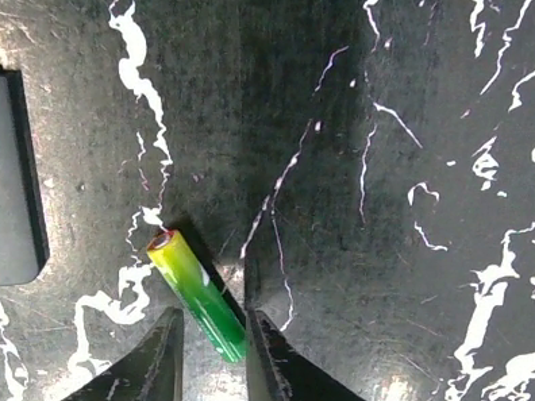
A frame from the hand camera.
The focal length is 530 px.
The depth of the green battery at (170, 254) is 14 centimetres.
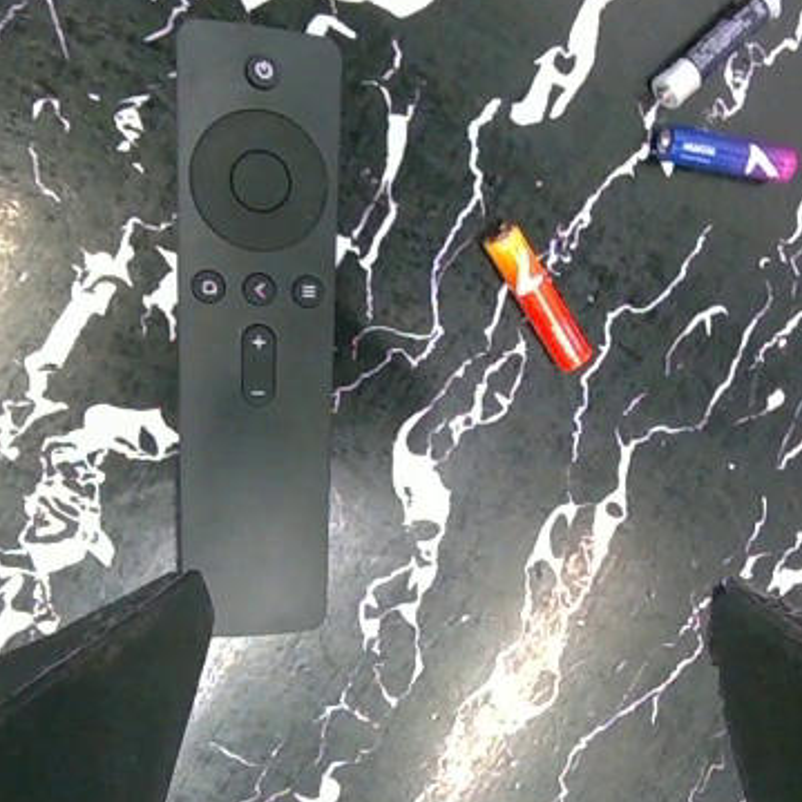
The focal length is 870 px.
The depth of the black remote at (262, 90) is 20 centimetres.
